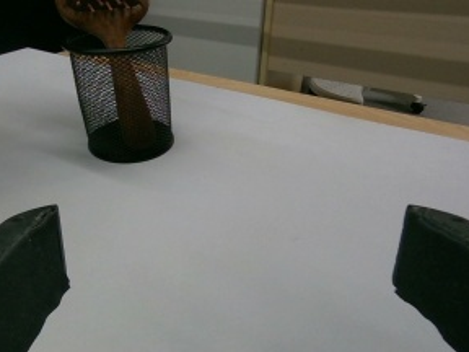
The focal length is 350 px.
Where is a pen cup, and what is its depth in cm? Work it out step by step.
Position in the image: (121, 75)
Edge pixels: (119, 50), (137, 160)
Span in pixels = √((137 − 119)² + (160 − 50)²) = 111 px
True span ≈ 9.3 cm
Depth = focal length × true span ÷ span in pixels = 350 × 9.3 ÷ 111 = 29.3 cm
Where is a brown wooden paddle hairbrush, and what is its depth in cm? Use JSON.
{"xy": [106, 18], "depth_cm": 29.4}
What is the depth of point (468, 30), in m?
1.08
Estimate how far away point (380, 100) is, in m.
1.90
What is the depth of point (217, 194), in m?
0.28
